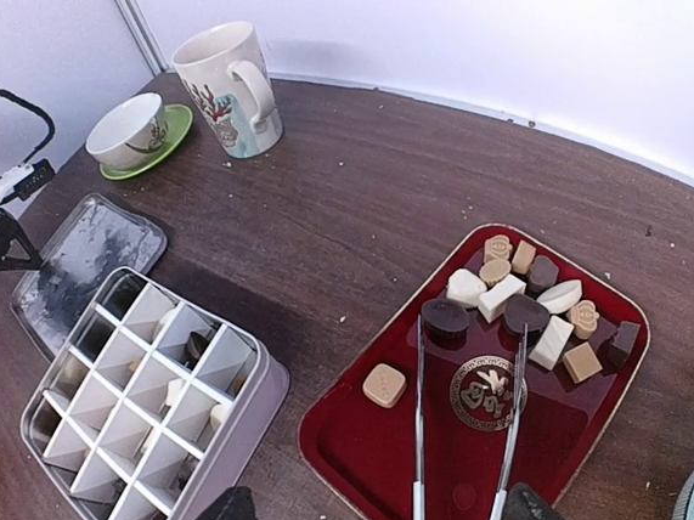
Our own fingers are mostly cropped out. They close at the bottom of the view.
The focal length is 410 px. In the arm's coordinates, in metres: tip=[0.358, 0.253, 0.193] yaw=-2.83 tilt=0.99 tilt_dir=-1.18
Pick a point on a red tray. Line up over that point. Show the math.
Red tray: at (364, 463)
Spot straight below the gripper: (412, 517)
Error right in the picture ~ -0.031 m
Error up in the picture ~ 0.040 m
Picture right, in the arm's axes = (cos(yaw), sin(yaw)) = (cos(-2.83), sin(-2.83)) = (-0.952, -0.307)
Picture up, in the arm's axes = (-sin(yaw), cos(yaw)) = (0.307, -0.952)
Move = error right * picture right + error up * picture up = -0.031 * (-0.952, -0.307) + 0.040 * (0.307, -0.952) = (0.042, -0.029) m
Target = tip + move = (0.358, 0.253) + (0.042, -0.029) = (0.400, 0.224) m
Distance to move = sqrt(0.042**2 + (-0.029)**2) = 0.051 m
Lined up before the move (within 0.02 m)? 0.051 >= 0.02, so no
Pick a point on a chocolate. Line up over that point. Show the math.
Chocolate: at (500, 298)
Spot straight below the gripper: (412, 517)
Error right in the picture ~ 0.073 m
Error up in the picture ~ 0.147 m
Picture right, in the arm's axes = (cos(yaw), sin(yaw)) = (cos(-2.83), sin(-2.83)) = (-0.952, -0.307)
Picture up, in the arm's axes = (-sin(yaw), cos(yaw)) = (0.307, -0.952)
Move = error right * picture right + error up * picture up = 0.073 * (-0.952, -0.307) + 0.147 * (0.307, -0.952) = (-0.024, -0.162) m
Target = tip + move = (0.358, 0.253) + (-0.024, -0.162) = (0.334, 0.091) m
Distance to move = sqrt((-0.024)**2 + (-0.162)**2) = 0.164 m
Lined up before the move (within 0.02 m)? 0.164 >= 0.02, so no
